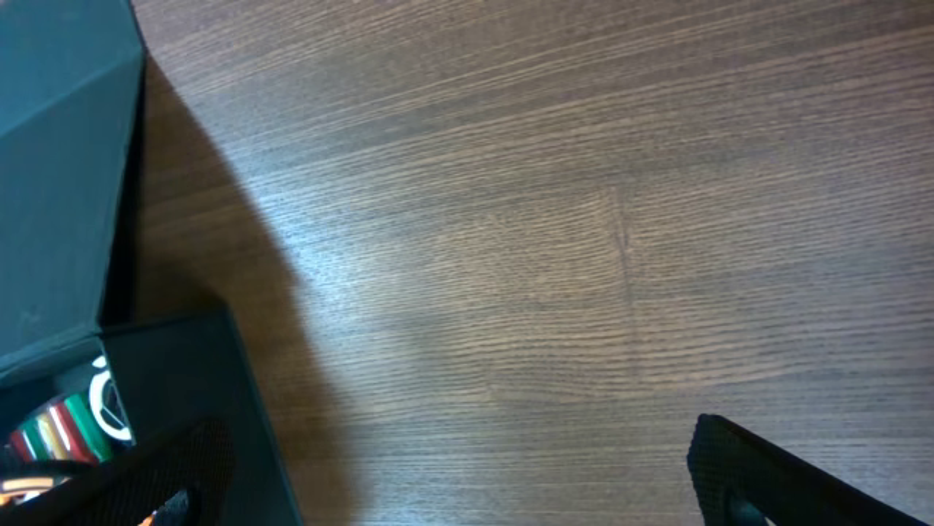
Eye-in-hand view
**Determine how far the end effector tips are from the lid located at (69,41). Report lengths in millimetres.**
370

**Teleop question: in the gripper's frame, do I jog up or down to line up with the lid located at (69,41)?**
up

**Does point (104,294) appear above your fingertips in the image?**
yes

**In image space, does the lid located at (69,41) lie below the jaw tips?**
no

